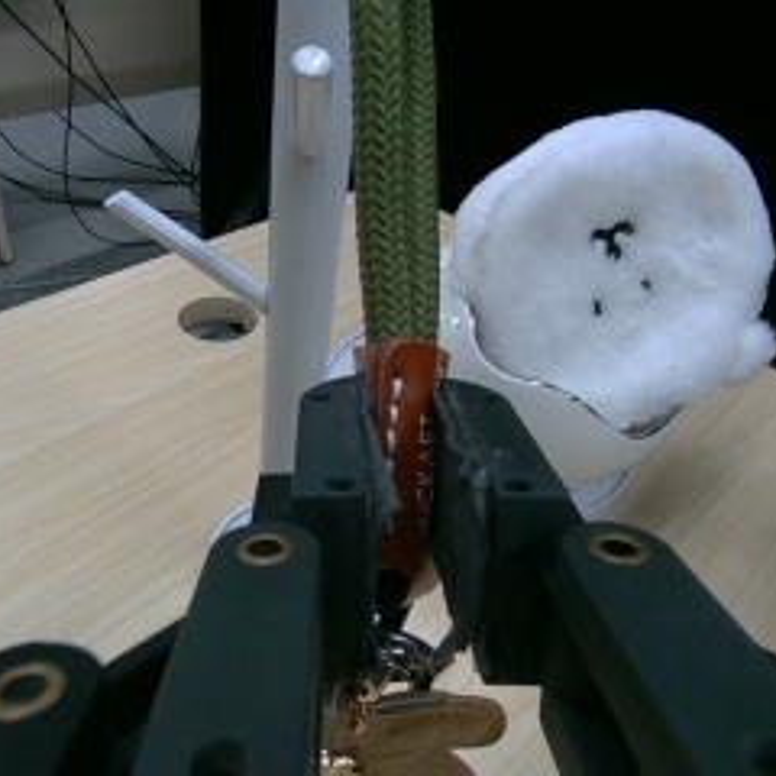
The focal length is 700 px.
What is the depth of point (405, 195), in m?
0.105
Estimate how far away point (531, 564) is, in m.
0.077
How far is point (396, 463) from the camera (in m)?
0.097
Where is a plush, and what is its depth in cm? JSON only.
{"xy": [612, 260], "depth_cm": 28.7}
